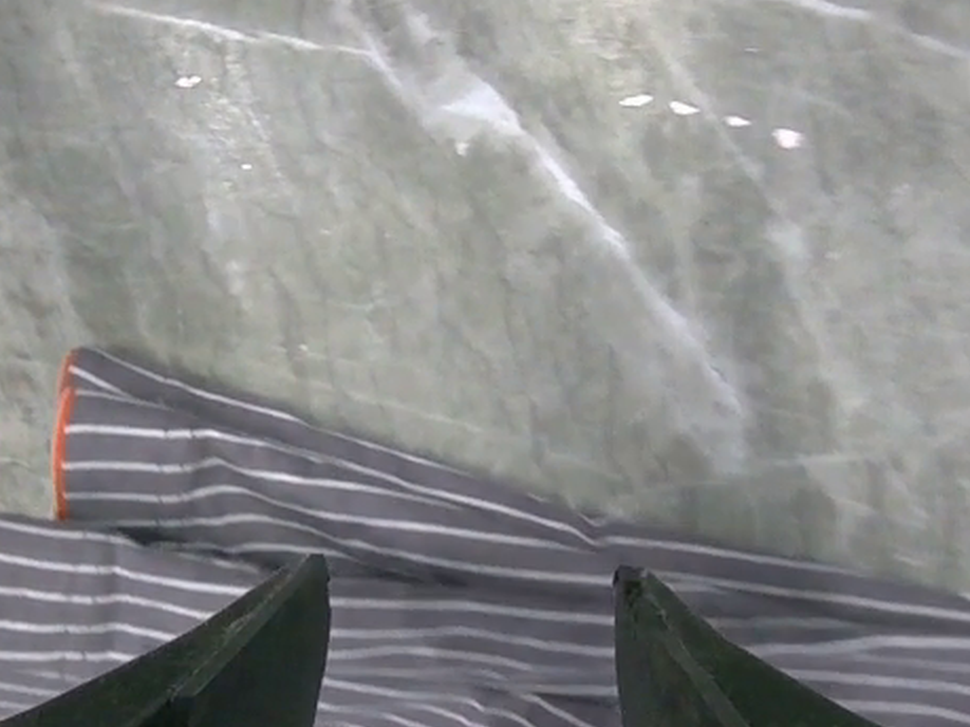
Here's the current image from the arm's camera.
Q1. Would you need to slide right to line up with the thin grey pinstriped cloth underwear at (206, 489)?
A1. no

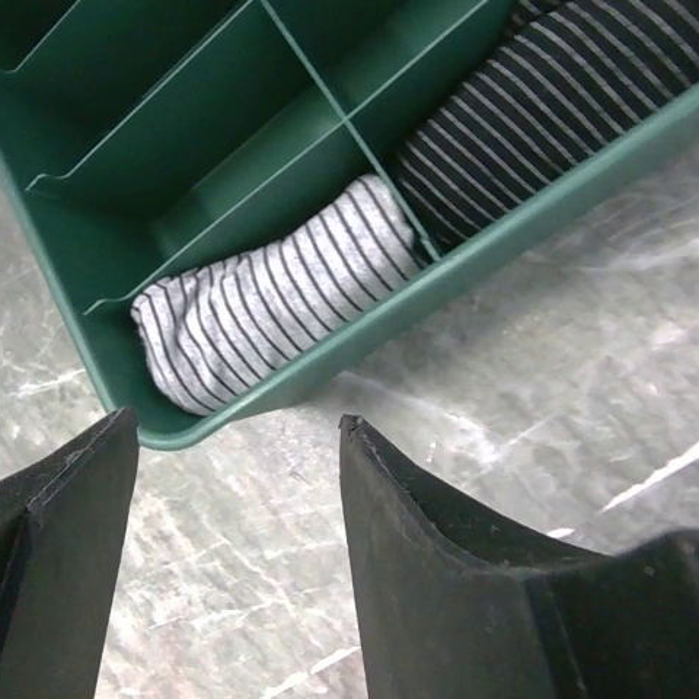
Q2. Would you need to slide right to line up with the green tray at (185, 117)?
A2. no

